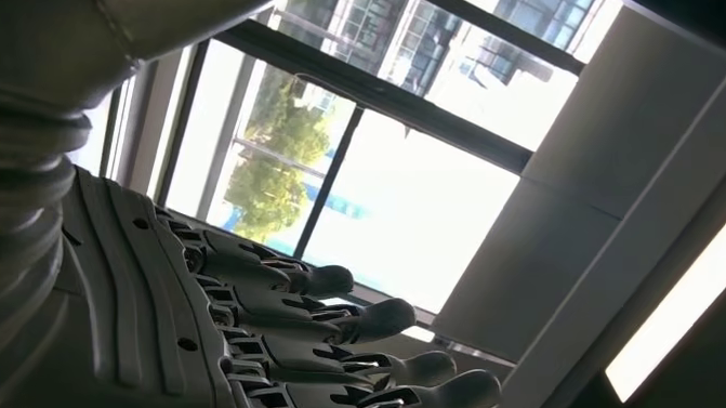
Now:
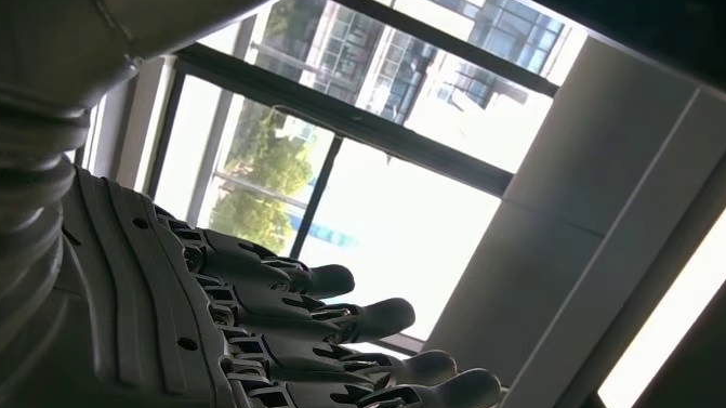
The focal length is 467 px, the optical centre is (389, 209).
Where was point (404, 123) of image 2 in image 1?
[424, 97]
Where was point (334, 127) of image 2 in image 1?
[356, 97]
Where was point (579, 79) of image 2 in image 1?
[606, 57]
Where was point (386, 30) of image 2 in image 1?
[411, 1]
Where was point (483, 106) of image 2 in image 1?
[505, 83]
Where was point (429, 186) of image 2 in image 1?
[446, 161]
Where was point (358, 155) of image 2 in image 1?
[377, 127]
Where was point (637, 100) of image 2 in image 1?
[665, 81]
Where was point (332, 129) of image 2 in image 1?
[354, 99]
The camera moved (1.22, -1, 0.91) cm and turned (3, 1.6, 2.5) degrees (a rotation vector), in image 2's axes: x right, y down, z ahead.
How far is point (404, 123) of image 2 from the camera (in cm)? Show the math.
In image 1: (424, 97)
Lens distortion: small
Corrected for the turn = (424, 97) rotated by (-3, -1.6, -2.5) degrees = (406, 122)
Parallax in x = 406 - 404 = 2 px, too small to triangulate
Depth by eye: about 194.1 cm
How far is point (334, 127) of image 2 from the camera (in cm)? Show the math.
In image 1: (356, 97)
Lens distortion: small
Corrected for the turn = (356, 97) rotated by (-3, -1.6, -2.5) degrees = (339, 124)
Parallax in x = 339 - 334 = 5 px, too small to triangulate
Depth by eye: about 190.0 cm
